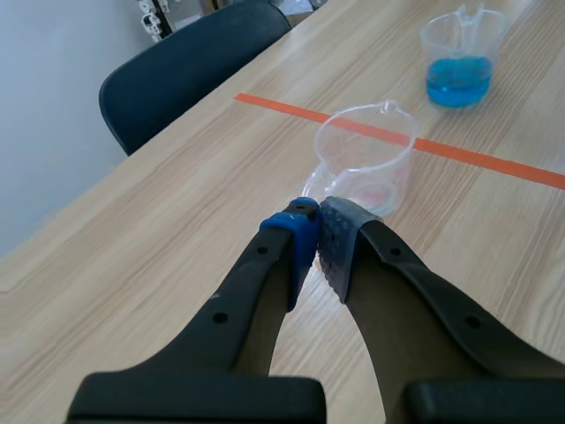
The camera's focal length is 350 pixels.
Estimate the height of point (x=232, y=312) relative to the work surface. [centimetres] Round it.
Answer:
23
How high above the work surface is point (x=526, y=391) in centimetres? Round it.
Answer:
24
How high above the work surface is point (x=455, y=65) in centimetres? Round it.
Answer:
6
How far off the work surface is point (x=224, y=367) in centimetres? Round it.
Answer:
24
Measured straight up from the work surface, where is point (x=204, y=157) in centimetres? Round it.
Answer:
0
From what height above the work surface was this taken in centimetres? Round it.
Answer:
29
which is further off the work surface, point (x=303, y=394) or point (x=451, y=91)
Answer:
point (x=303, y=394)
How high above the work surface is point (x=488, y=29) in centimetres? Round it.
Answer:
7
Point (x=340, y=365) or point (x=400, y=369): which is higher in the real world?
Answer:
point (x=400, y=369)
